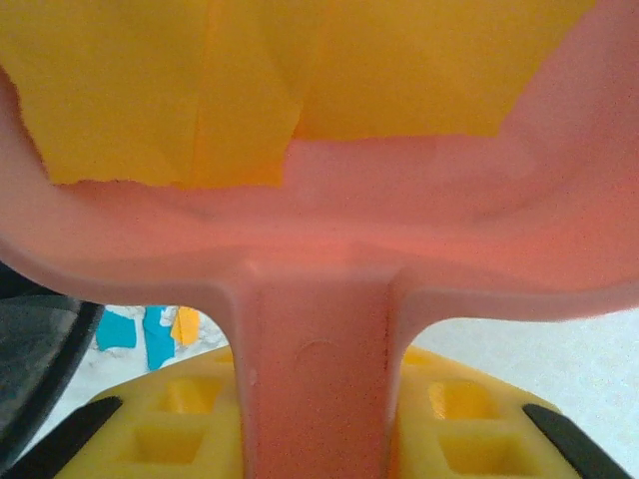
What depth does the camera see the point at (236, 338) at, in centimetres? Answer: 6.4 cm
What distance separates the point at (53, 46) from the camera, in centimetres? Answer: 7.3 cm
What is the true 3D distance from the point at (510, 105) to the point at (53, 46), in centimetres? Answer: 8.9 cm
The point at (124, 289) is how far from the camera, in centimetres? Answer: 6.3 cm
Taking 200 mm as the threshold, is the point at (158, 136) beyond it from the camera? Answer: no
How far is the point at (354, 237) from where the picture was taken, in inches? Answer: 3.3 in
